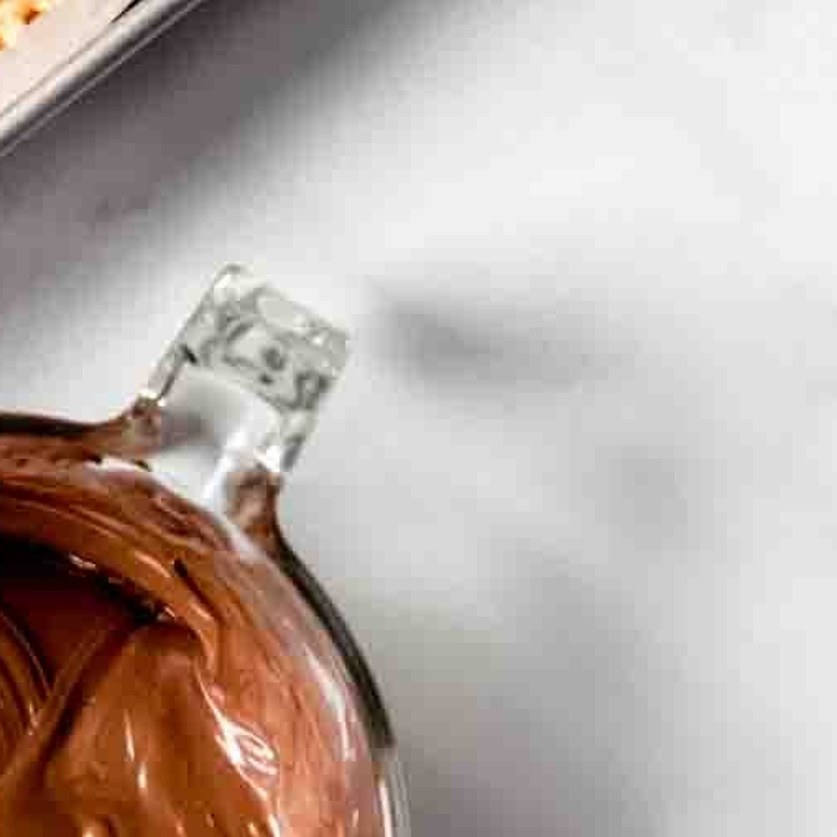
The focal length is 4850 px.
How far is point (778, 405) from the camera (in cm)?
99.7
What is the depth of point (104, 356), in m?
0.992
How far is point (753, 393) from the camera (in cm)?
99.8
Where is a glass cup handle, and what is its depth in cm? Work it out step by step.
Pixel: (252, 360)
Endpoints: (142, 387), (349, 346)
Size in the image = √((349 − 142)² + (387 − 346)²) = 211 px
True size ≈ 3.9 cm
Depth = focal length × true size ÷ size in the image = 4850 × 3.9 ÷ 211 = 89.6 cm
